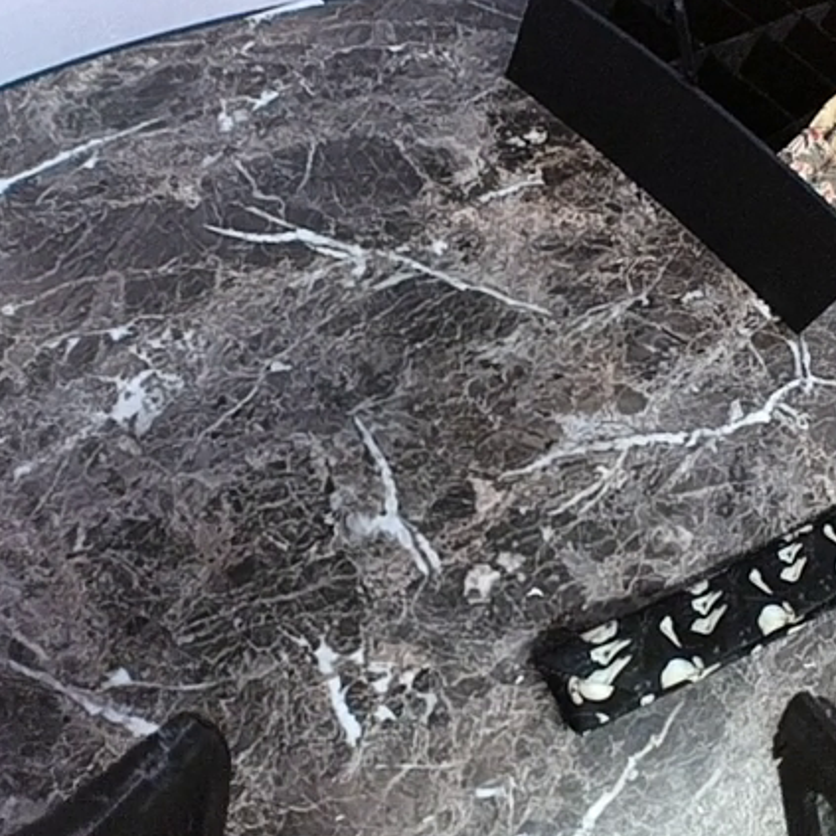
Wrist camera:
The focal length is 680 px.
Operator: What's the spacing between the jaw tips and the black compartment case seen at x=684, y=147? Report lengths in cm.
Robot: 32.9
